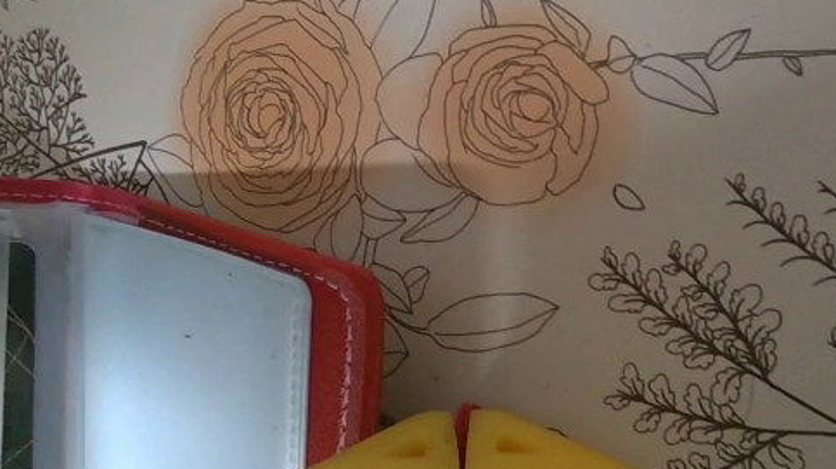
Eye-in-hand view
The side offset from the fingertips to the card holder at (334, 353) works out to 1.7 cm to the left.
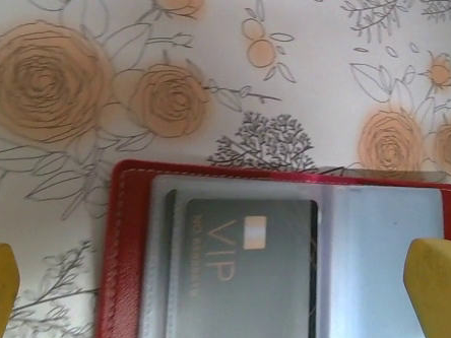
The side offset from the fingertips to the dark credit card at (247, 262) works out to 1.4 cm to the right.
